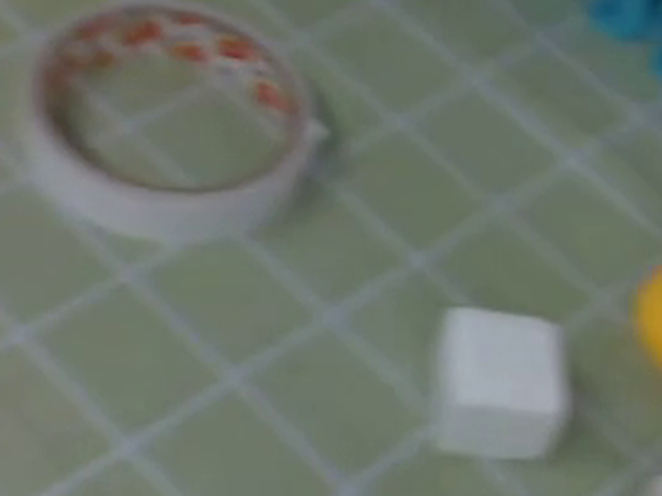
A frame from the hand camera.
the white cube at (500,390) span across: 0.04 m
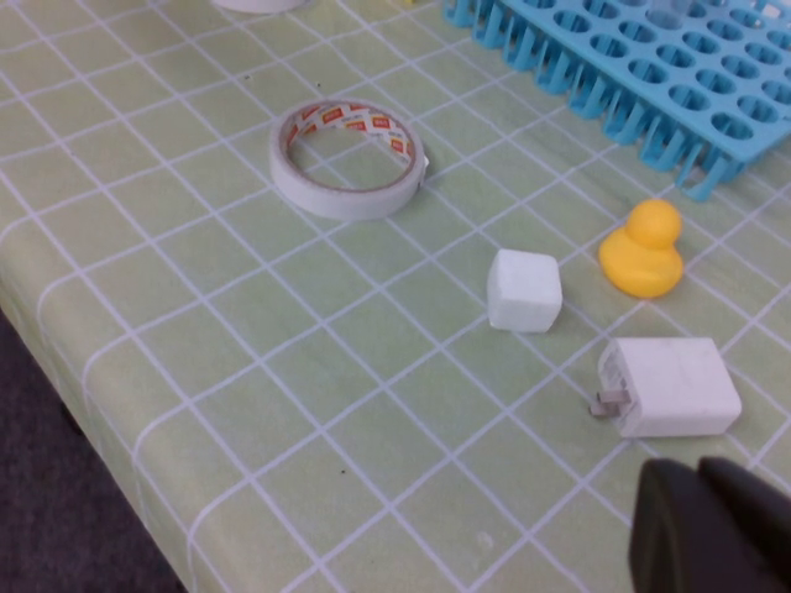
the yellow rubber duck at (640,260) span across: 0.05 m
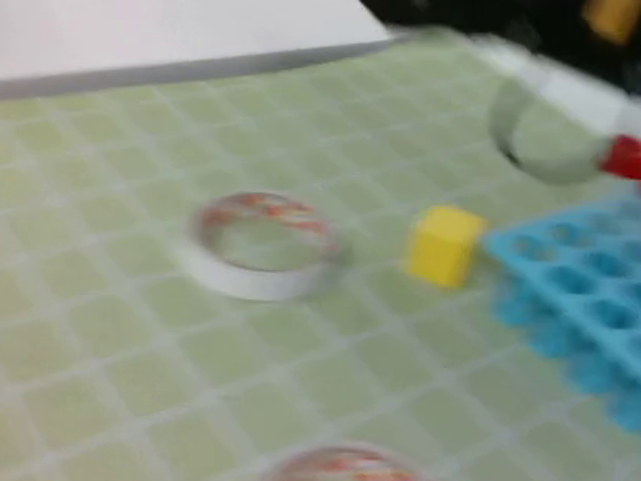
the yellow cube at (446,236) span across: 0.04 m
